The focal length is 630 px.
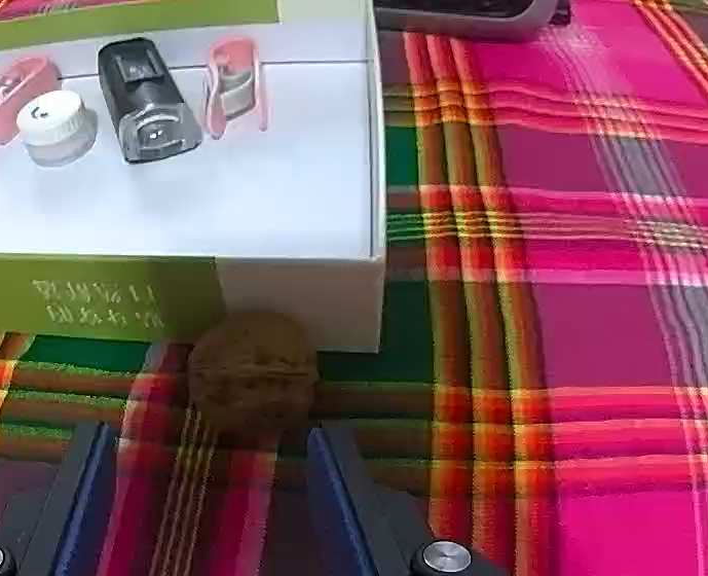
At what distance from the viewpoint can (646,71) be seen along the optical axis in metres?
0.26

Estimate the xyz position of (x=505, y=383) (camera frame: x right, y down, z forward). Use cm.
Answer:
(4.0, 2.4, 15.9)

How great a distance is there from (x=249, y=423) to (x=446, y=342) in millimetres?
58

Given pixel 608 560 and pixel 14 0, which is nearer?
pixel 608 560

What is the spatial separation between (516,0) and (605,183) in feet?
0.30

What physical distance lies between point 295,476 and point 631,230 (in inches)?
5.20

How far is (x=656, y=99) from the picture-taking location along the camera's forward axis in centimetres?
24.8

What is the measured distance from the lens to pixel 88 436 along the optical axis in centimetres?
9.8

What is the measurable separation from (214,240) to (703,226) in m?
0.17

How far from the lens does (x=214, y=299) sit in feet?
0.48

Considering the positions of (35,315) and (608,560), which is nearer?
(608,560)

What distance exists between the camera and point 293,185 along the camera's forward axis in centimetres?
20.6

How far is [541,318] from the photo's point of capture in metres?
0.17

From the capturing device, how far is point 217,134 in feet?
0.72

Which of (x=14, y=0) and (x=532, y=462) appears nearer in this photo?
(x=532, y=462)

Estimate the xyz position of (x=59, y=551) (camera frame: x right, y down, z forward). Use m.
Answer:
(-0.038, 0.036, 0.073)

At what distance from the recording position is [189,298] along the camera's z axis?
14.7 centimetres
